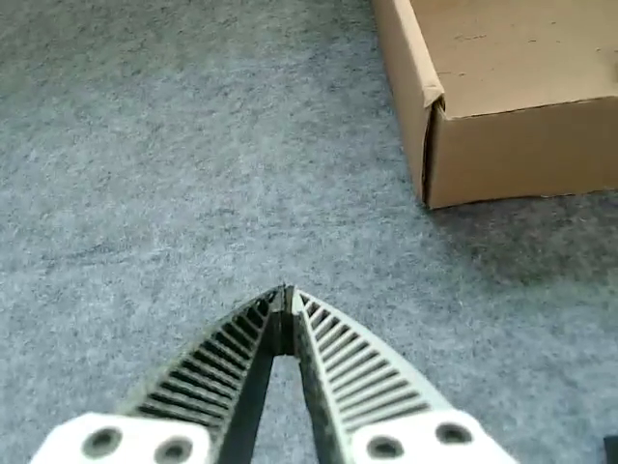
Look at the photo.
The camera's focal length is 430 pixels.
Of the pair pixel (179,264) and the carpet at pixel (146,145), the one farther out is the carpet at pixel (146,145).
The depth of pixel (188,142) is 9.6in.
Pixel (131,277) and pixel (341,91) differ in depth, and the closer of them is pixel (131,277).
